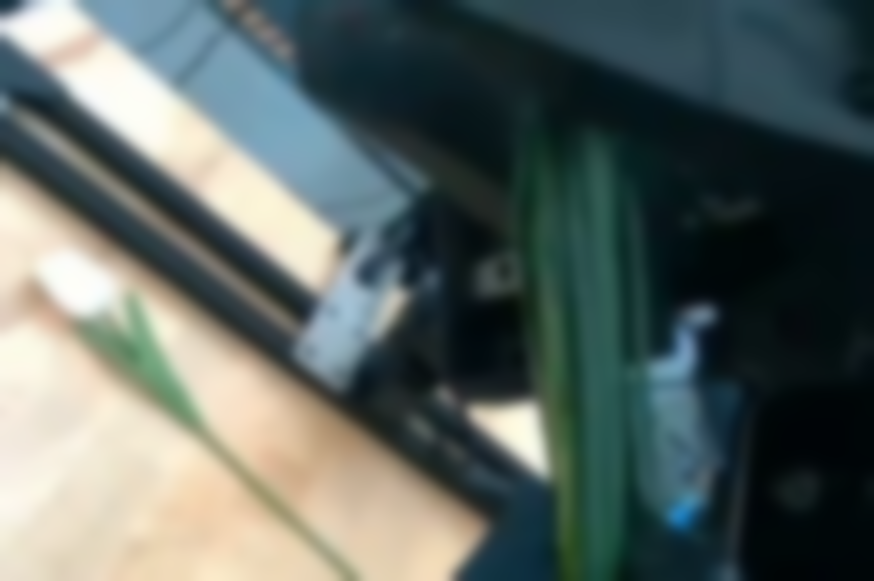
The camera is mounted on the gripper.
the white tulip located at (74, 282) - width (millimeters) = 51
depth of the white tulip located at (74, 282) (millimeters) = 483
